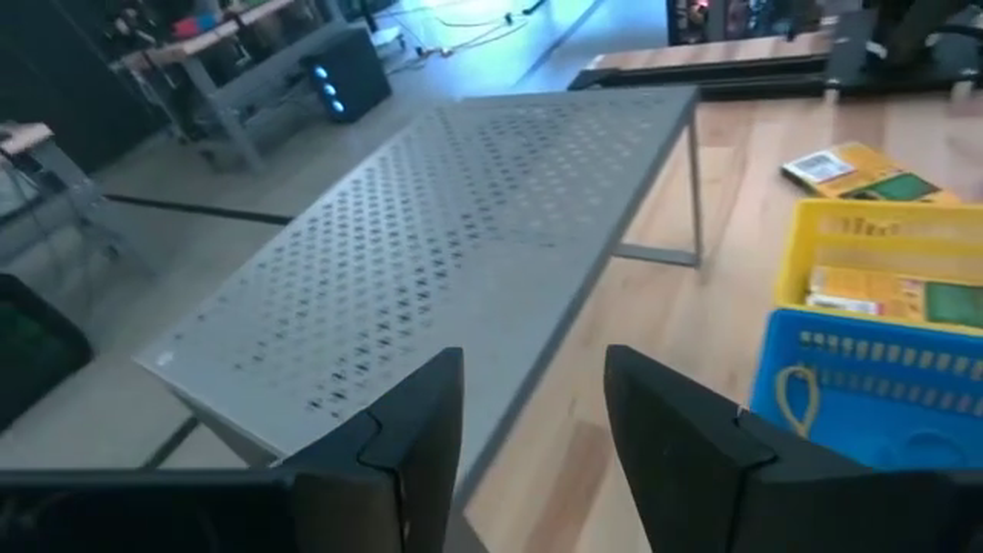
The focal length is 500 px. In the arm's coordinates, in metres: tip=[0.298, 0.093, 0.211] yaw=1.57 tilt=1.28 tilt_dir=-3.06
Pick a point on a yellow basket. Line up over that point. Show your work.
Yellow basket: at (893, 237)
Where the gripper would land: (593, 517)
Gap right in the picture ≈ 0.228 m
Gap up in the picture ≈ 0.216 m
Picture right, in the arm's axes = (cos(yaw), sin(yaw)) = (cos(1.57), sin(1.57)) = (0.001, 1.000)
Picture up, in the arm's axes = (-sin(yaw), cos(yaw)) = (-1.000, 0.001)
Move = gap right × picture right + gap up × picture up = 0.228 × (0.001, 1.000) + 0.216 × (-1.000, 0.001) = (-0.216, 0.228) m
Goal = tip + move = (0.298, 0.093) + (-0.216, 0.228) = (0.082, 0.321) m
Length of the move = √((-0.216)² + 0.228²) = 0.314 m
Lined up to begin with (within 0.02 m)? 0.314 ≥ 0.02, so no
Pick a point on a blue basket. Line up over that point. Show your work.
Blue basket: at (899, 374)
Where the gripper would land: (593, 517)
Gap right in the picture ≈ 0.174 m
Gap up in the picture ≈ 0.115 m
Picture right, in the arm's axes = (cos(yaw), sin(yaw)) = (cos(1.57), sin(1.57)) = (0.001, 1.000)
Picture up, in the arm's axes = (-sin(yaw), cos(yaw)) = (-1.000, 0.001)
Move = gap right × picture right + gap up × picture up = 0.174 × (0.001, 1.000) + 0.115 × (-1.000, 0.001) = (-0.115, 0.174) m
Goal = tip + move = (0.298, 0.093) + (-0.115, 0.174) = (0.183, 0.267) m
Length of the move = √((-0.115)² + 0.174²) = 0.209 m
Lined up to begin with (within 0.02 m)? 0.209 ≥ 0.02, so no
